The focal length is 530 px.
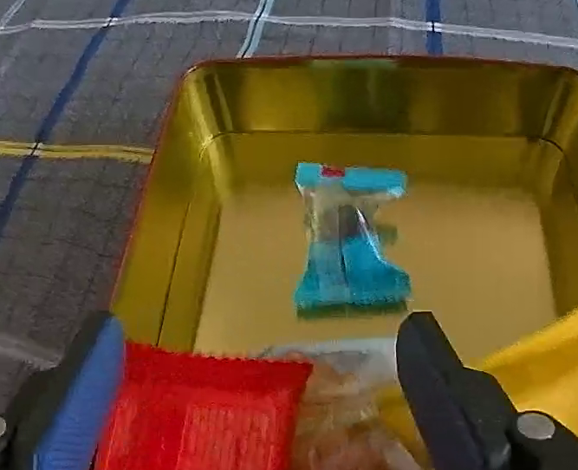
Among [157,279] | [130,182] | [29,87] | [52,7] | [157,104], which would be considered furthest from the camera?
[52,7]

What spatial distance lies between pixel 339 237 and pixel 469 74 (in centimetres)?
8.7

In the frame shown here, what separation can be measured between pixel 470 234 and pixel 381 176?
0.154ft

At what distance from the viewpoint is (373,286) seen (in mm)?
193

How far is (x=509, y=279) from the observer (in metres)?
0.20

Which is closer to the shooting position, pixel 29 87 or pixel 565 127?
pixel 565 127

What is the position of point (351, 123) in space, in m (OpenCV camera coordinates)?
(0.028, -0.050, 0.236)

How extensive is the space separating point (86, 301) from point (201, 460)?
10.8 cm

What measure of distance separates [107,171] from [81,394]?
7.07 inches

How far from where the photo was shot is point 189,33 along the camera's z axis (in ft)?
0.98

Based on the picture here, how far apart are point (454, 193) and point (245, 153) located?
3.77 inches

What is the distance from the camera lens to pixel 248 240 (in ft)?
0.73

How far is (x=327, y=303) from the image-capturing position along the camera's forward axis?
0.21 m

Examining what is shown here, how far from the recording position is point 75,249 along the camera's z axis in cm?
22.9

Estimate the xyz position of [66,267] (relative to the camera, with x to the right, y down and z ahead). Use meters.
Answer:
(-0.100, 0.016, 0.226)

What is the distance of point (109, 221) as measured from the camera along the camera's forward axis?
236mm

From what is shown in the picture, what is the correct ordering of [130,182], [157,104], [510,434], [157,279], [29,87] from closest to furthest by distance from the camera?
[510,434] < [157,279] < [130,182] < [157,104] < [29,87]

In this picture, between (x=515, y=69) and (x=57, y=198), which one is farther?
(x=57, y=198)

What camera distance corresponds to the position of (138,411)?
143 mm

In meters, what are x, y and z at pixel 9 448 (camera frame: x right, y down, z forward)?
(-0.043, 0.035, 0.071)

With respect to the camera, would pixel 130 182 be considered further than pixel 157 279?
Yes

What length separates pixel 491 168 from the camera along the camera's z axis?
0.747 ft
